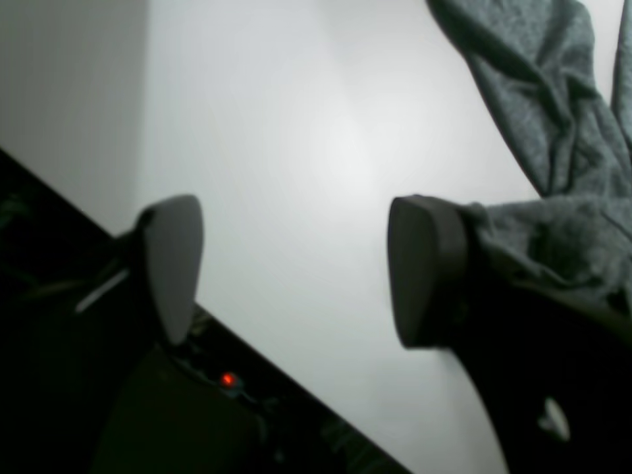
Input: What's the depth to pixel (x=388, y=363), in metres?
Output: Close to 0.209 metres.
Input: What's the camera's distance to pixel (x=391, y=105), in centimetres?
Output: I'd estimate 23.3 centimetres.
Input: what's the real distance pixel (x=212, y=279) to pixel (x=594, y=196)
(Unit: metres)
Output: Looks like 0.261 metres.
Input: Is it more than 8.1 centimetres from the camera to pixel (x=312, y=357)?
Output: Yes
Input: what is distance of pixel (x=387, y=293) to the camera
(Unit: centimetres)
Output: Around 21.5 centimetres.
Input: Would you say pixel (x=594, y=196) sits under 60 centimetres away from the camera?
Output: Yes
